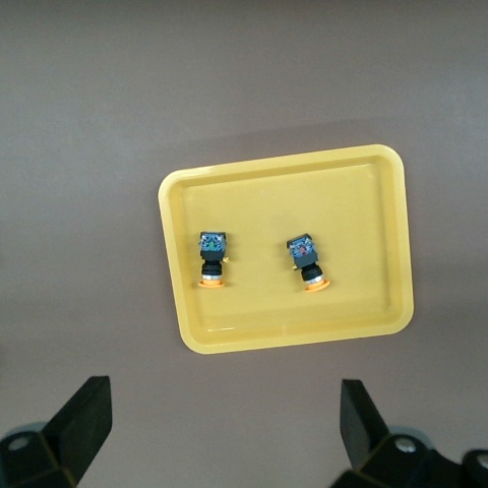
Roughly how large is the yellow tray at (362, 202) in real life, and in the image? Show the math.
Physical size ≈ 33.7 cm
Edge pixels: (169, 264), (409, 236)
Apparent size = sqrt((409 - 169)^2 + (264 - 236)^2) = 242 px
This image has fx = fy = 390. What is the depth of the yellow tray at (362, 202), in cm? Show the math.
Distance from the camera = focal length * physical size / apparent size = 390 * 33.7 / 242 = 54.3 cm
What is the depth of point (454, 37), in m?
0.523
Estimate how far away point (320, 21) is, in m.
0.527
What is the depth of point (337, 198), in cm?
56.0
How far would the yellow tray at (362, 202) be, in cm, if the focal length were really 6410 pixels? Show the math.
Distance from the camera = focal length * physical size / apparent size = 6410 * 33.7 / 242 = 892.6 cm
